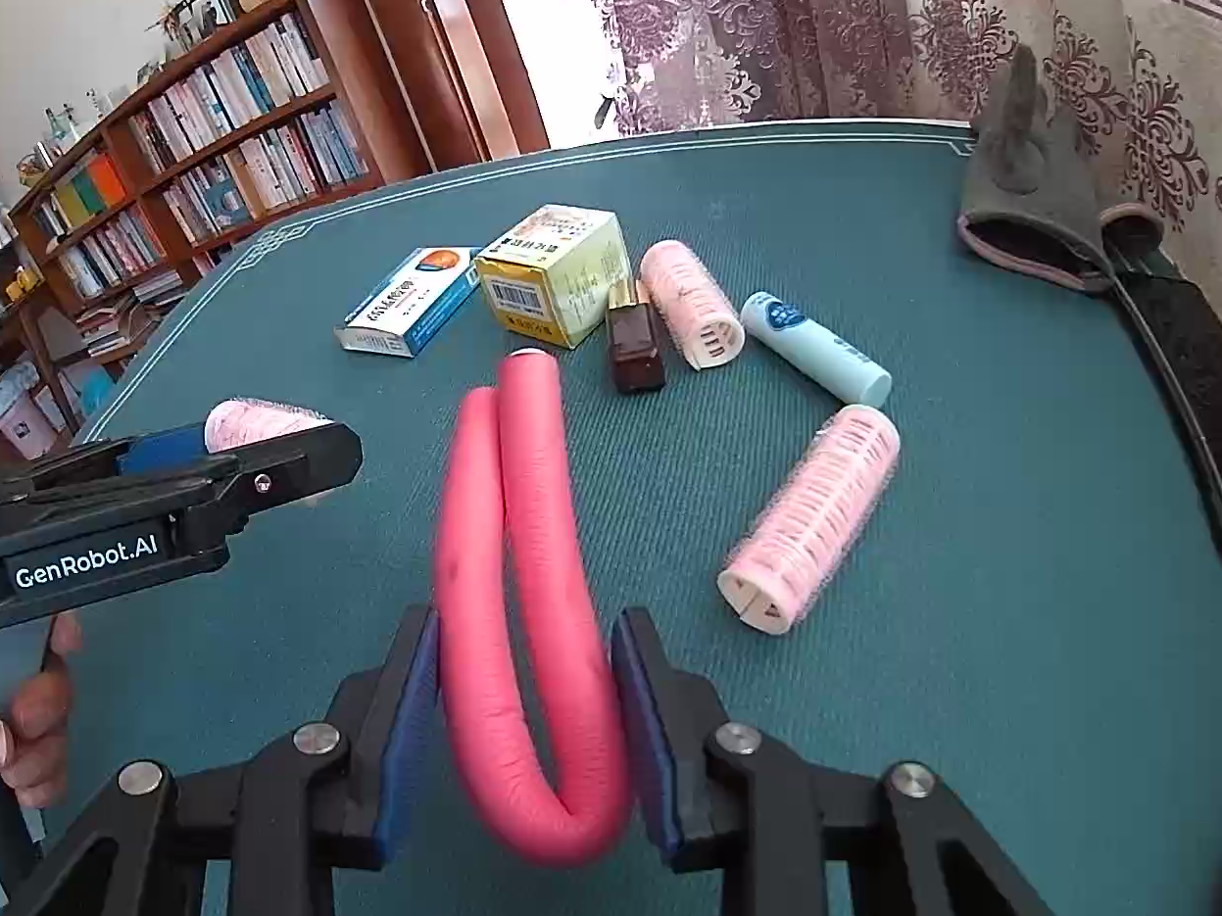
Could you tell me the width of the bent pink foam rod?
29 millimetres.
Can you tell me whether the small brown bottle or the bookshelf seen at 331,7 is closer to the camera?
The small brown bottle.
